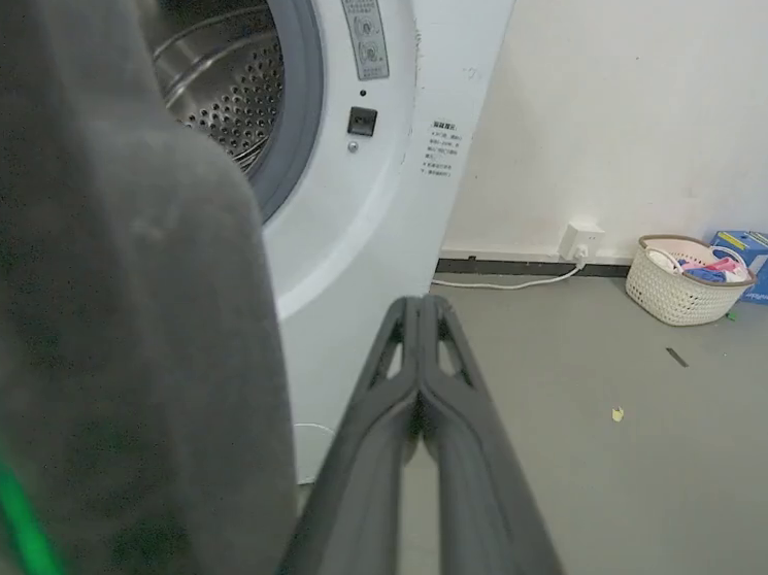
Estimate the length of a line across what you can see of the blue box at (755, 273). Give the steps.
Physical size ≈ 20.5 cm
Edge pixels: (751, 301), (761, 233)
Apparent size = √((761 - 751)² + (301 - 233)²) = 69 px
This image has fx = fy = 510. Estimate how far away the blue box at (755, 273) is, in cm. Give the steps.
Distance = focal length × physical size / apparent size = 510 × 20.5 / 69 = 151.5 cm
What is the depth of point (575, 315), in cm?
119.8
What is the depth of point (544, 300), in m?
1.223
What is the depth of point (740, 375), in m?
1.149
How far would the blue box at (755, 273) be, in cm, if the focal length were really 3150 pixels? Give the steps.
Distance = focal length × physical size / apparent size = 3150 × 20.5 / 69 = 935.9 cm
